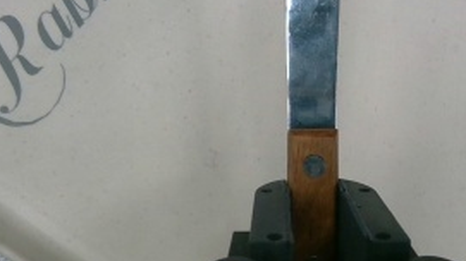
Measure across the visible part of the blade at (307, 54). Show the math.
Physical size ≈ 1.1 cm
Edge pixels: (288, 54), (336, 54)
Size in pixels = 336 − 288 = 48 px
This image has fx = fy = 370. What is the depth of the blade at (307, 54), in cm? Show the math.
Distance = focal length × physical size / size in pixels = 370 × 1.1 / 48 = 8.5 cm
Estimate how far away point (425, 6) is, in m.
0.157
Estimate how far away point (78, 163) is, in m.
0.129
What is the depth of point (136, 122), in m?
0.133
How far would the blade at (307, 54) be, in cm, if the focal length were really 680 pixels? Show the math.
Distance = focal length × physical size / size in pixels = 680 × 1.1 / 48 = 15.6 cm
